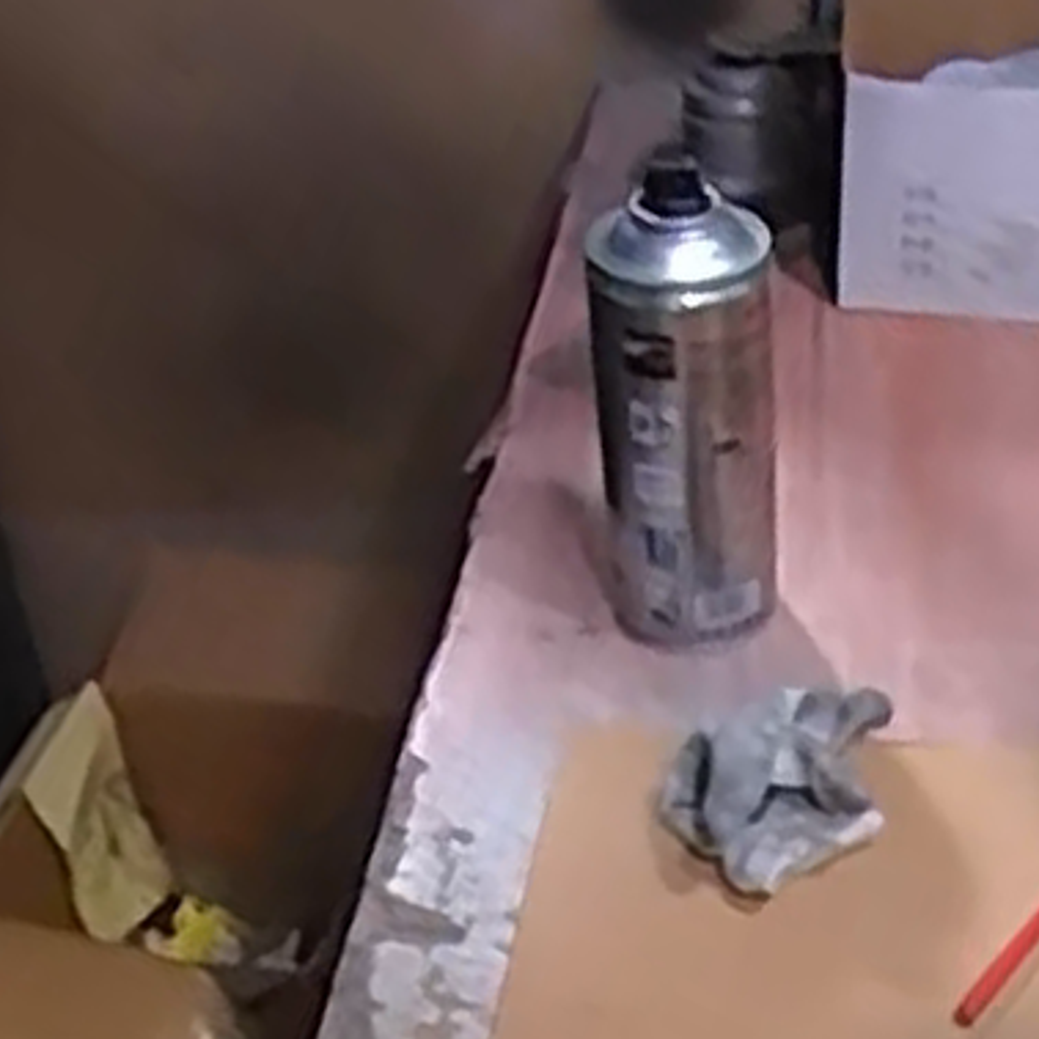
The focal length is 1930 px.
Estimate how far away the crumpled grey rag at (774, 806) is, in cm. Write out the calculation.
Edge pixels: (658, 813), (883, 814)
Actual size ≈ 7.5 cm
Size in pixels = √((883 − 658)² + (814 − 813)²) = 225 px
Depth = focal length × actual size ÷ size in pixels = 1930 × 7.5 ÷ 225 = 64.3 cm
